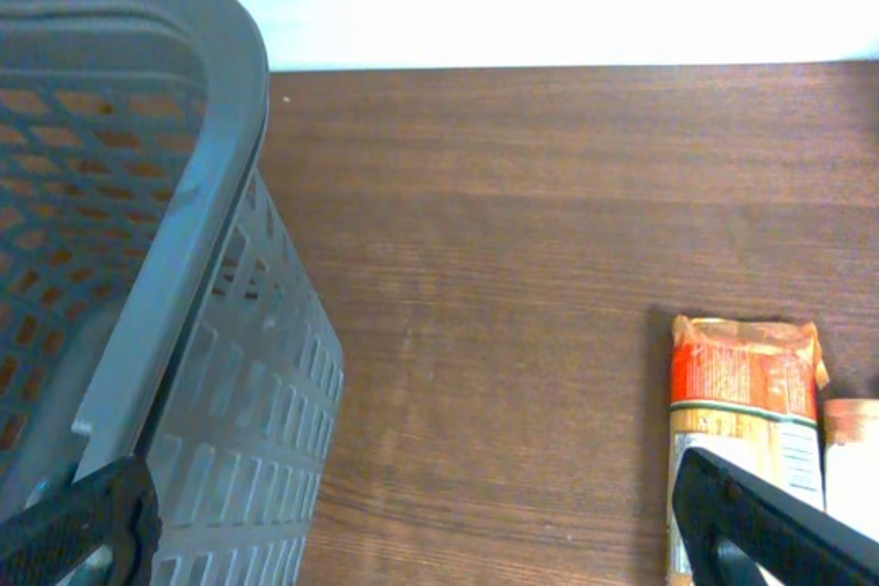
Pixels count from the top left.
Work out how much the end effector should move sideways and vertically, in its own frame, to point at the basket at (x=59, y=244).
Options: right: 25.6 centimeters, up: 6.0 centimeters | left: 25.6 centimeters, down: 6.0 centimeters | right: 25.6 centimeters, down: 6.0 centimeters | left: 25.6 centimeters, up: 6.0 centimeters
left: 25.6 centimeters, down: 6.0 centimeters

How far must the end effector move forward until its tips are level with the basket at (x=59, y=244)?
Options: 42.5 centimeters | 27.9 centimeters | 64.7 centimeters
27.9 centimeters

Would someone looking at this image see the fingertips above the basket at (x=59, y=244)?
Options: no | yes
no

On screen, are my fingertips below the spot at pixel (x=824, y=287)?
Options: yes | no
yes

